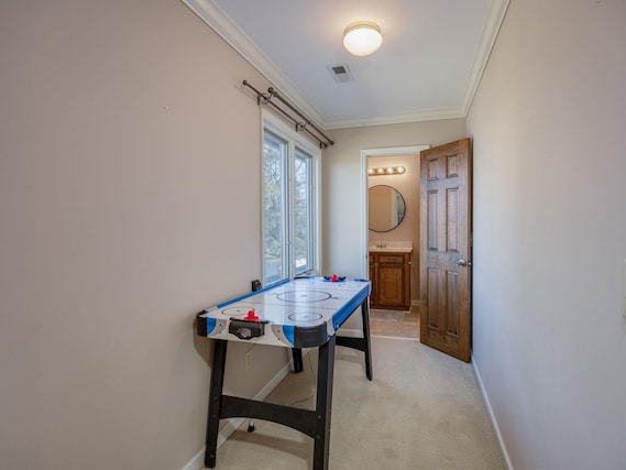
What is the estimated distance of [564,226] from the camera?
41.3 inches

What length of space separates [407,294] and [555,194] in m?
4.05

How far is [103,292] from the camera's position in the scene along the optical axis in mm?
1278

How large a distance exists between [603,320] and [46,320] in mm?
1604

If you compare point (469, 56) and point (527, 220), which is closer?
point (527, 220)

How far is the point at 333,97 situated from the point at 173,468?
3.01 m

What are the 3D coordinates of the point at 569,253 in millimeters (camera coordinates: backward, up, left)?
(-1017, -57, -785)

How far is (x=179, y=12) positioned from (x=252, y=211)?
47.1 inches

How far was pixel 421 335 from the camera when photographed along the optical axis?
366 centimetres

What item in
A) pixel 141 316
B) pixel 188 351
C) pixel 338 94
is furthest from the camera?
pixel 338 94

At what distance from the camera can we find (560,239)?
108cm

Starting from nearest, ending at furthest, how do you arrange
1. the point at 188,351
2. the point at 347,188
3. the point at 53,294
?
the point at 53,294
the point at 188,351
the point at 347,188

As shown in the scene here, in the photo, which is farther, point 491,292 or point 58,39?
point 491,292

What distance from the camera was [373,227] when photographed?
18.3 ft

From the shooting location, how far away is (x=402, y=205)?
5.45 m

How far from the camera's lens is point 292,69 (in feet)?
8.62

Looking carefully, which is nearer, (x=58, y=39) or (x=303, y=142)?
(x=58, y=39)

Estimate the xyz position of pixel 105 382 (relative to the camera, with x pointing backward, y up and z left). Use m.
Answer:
(-1.28, -0.56, 0.79)

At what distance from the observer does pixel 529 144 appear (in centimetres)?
139

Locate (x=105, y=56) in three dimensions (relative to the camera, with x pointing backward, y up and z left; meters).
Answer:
(-1.29, 0.68, 0.79)

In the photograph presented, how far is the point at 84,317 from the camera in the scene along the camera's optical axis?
3.95 ft

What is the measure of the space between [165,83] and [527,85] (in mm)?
1621

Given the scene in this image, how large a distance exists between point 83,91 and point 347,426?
2.23 meters
